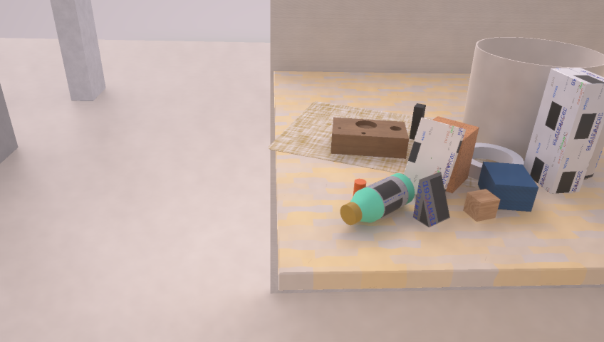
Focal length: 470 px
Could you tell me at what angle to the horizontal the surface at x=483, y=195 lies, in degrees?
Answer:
0
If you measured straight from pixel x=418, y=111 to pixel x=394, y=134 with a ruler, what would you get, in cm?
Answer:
9.0
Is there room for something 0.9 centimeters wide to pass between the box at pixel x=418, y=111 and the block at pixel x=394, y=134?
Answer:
yes
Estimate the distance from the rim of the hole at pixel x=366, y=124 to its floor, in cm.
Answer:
1.0
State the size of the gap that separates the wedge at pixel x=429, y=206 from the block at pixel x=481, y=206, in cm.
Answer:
3.2
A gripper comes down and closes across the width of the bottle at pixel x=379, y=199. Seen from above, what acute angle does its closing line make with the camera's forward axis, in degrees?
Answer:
41
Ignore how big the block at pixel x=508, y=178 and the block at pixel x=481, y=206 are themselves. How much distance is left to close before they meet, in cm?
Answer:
0.7
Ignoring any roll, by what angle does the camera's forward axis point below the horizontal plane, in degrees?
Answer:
28
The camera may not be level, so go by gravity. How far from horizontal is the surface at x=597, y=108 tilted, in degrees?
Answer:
90
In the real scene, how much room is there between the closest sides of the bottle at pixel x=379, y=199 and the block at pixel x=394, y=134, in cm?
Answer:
13.6
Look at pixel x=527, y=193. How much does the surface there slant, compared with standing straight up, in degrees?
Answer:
0
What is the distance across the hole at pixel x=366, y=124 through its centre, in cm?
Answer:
4.1
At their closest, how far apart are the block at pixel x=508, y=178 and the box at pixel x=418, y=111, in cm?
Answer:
18.2
